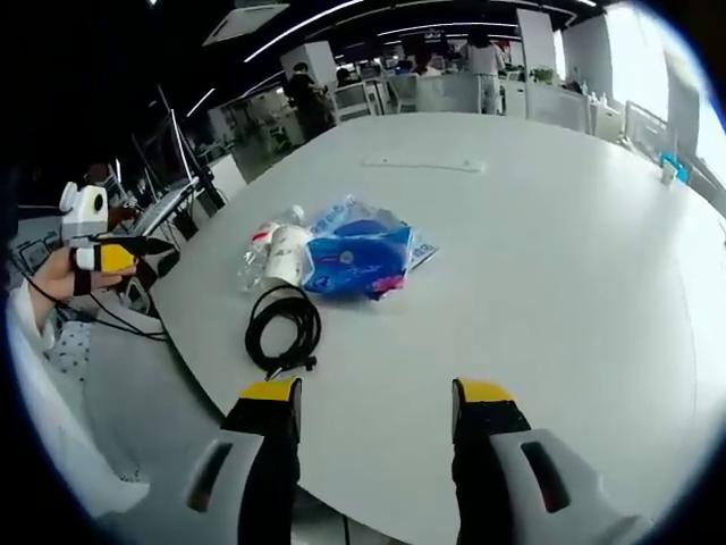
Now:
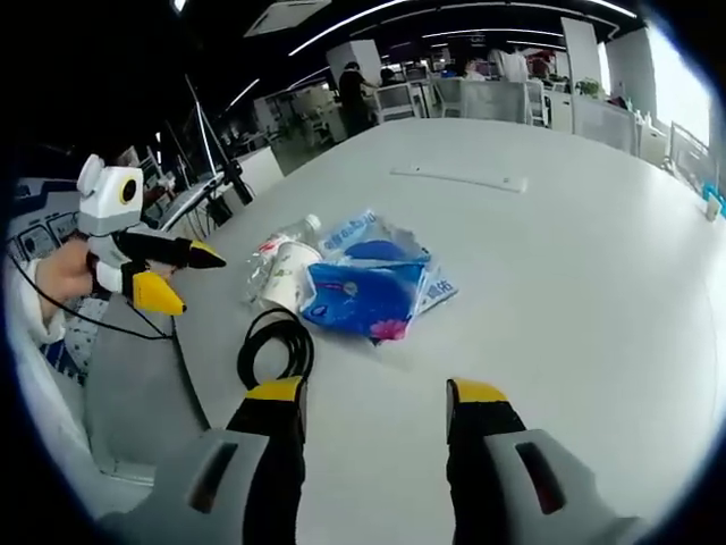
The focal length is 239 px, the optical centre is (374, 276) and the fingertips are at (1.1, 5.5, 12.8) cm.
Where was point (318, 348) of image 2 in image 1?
[323, 316]
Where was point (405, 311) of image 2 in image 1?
[400, 266]
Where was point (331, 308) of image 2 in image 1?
[332, 277]
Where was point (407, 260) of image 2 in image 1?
[391, 231]
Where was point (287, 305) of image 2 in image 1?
[290, 281]
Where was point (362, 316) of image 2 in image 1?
[361, 278]
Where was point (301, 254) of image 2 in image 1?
[296, 236]
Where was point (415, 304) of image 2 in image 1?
[407, 259]
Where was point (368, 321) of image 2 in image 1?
[368, 280]
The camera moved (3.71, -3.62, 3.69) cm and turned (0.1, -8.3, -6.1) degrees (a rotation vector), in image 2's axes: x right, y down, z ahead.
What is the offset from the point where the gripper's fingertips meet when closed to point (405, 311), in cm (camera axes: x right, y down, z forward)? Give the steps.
In image 1: (400, 266)
Lens distortion: small
With the camera's turn undone = (400, 266) rotated by (-0.1, 8.3, 6.1) degrees = (437, 271)
Shift in y = 271 - 311 = -40 px
Pixels from centre = 271 - 276 = -5 px
Depth = (focal length · move down - pixels from centre · move ahead) / shift = (239 · (-3.62) - (-5) · 3.69) / (-40) = (-865.18 - (-18.45)) / (-40) = -846.73 / (-40) = 21.2 cm
Right of the camera = (x - centre x) · depth / focal length = (405 - 374) · 21.2 / 239 = 2.7 cm
Down from the camera = (y - centre y) · depth / focal length = (311 - 276) · 21.2 / 239 = 3.1 cm
From the fingertips = (right, down, depth) - fingertips = (2.7, 3.1, 21.2) - (1.1, 5.5, 12.8) = (1.6, -2.4, 8.4) cm
Between the fingers? no
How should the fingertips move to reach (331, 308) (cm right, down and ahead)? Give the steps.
In image 1: (332, 277)
Lens distortion: small
With the camera's turn undone = (332, 277) rotated by (-0.1, 8.3, 6.1) degrees = (367, 275)
Shift in x = 367 - 331 = 36 px
Pixels from centre = 367 - 374 = -7 px
Depth = (focal length · move right - pixels from centre · move ahead) / shift = (239 · 3.71 - (-7) · 3.69) / 36 = (886.69 - (-25.83)) / 36 = 912.52 / 36 = 25.3 cm
Right of the camera = (x - centre x) · depth / focal length = (331 - 374) · 25.3 / 239 = -4.6 cm
Down from the camera = (y - centre y) · depth / focal length = (308 - 276) · 25.3 / 239 = 3.4 cm
From the fingertips = (right, down, depth) - fingertips = (-4.6, 3.4, 25.3) - (1.1, 5.5, 12.8) = (-5.7, -2.1, 12.5) cm
Between the fingers? no
